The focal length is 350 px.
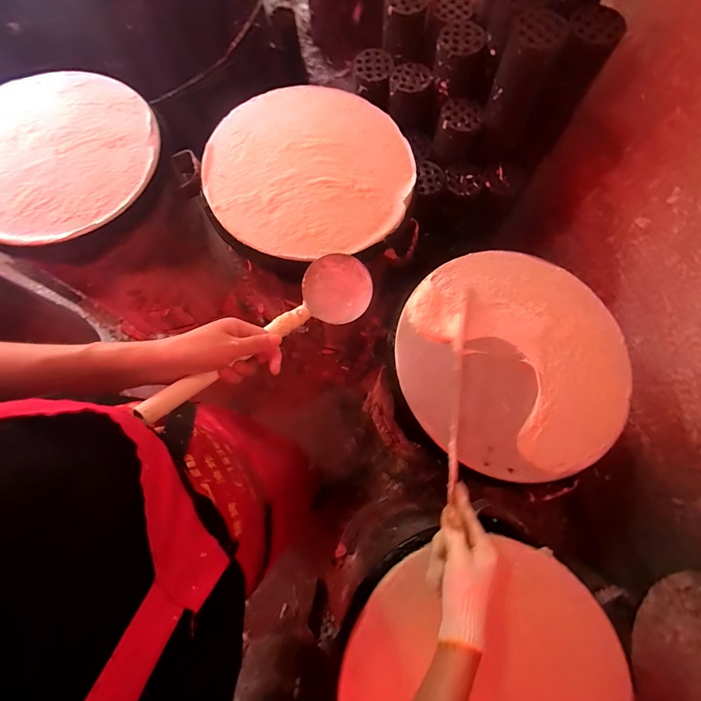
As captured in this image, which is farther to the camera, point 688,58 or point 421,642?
point 688,58

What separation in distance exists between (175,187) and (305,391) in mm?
840

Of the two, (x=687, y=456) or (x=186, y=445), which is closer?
(x=186, y=445)

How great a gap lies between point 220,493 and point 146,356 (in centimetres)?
17.6

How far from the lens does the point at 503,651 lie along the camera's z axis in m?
0.610

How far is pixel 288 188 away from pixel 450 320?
0.360 metres

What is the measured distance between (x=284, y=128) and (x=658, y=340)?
1020 millimetres

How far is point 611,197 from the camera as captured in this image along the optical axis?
0.913 m

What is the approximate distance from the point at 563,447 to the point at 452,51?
2.732 feet

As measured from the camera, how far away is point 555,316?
0.583 metres

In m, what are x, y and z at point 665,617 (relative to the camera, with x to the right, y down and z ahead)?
(0.618, 0.524, 0.686)

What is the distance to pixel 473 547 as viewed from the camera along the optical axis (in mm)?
419

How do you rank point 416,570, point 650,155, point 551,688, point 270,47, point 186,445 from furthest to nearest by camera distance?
point 270,47 > point 650,155 > point 551,688 > point 416,570 > point 186,445

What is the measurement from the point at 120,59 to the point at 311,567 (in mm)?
1671

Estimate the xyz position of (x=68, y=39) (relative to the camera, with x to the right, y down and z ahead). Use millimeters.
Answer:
(-773, -855, 959)

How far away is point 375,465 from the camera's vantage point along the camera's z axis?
1260 mm

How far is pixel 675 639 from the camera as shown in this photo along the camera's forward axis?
65.1cm

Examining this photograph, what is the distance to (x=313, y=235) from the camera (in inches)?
23.41

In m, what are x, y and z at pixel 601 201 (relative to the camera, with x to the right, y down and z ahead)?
(0.675, -0.402, 0.941)

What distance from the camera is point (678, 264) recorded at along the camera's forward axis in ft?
2.642

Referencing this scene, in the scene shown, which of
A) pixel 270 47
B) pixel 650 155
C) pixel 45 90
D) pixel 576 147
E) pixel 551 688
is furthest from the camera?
pixel 270 47

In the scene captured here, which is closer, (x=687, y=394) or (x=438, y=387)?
(x=438, y=387)

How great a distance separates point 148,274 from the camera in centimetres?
78.5
